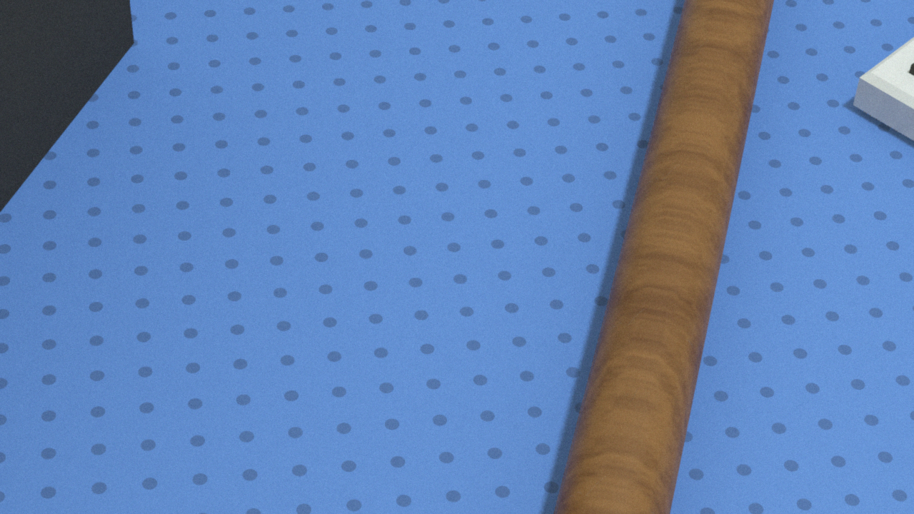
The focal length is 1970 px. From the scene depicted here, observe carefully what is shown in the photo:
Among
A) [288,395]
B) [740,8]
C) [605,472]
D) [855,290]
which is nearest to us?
[605,472]

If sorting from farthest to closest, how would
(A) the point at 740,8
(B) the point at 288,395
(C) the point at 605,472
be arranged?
(A) the point at 740,8
(B) the point at 288,395
(C) the point at 605,472

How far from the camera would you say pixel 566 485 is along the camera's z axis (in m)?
0.432

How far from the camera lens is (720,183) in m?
0.499

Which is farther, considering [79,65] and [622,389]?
[79,65]

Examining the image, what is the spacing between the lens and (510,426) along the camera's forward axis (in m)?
0.469

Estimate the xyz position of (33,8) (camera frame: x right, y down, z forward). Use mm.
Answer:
(-108, -63, 499)

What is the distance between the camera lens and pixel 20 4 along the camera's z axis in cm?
49.2

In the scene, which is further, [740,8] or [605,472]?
[740,8]

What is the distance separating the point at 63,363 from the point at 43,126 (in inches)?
3.06

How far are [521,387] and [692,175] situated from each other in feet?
0.232

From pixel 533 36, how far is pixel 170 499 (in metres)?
0.193

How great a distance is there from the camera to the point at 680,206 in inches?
19.19

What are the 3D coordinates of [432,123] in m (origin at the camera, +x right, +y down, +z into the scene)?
(-0.007, -0.037, 0.544)

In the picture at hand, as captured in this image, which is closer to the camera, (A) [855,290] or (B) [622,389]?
(B) [622,389]

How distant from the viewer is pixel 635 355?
1.482 ft

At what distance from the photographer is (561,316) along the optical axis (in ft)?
1.622

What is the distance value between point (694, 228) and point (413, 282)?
73 mm

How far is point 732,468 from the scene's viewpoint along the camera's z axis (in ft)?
1.516

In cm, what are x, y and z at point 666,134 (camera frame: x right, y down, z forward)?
(5.4, -3.2, 51.0)

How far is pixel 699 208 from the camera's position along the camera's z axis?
48.9 cm

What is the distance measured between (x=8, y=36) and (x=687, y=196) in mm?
174

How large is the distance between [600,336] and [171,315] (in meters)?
0.108
